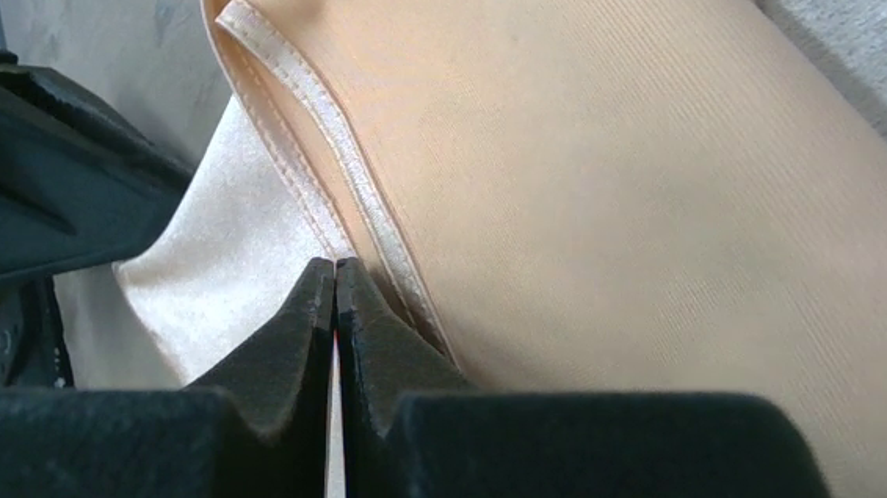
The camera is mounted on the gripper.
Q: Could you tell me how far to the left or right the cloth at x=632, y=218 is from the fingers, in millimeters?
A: Looks like 43 mm to the right.
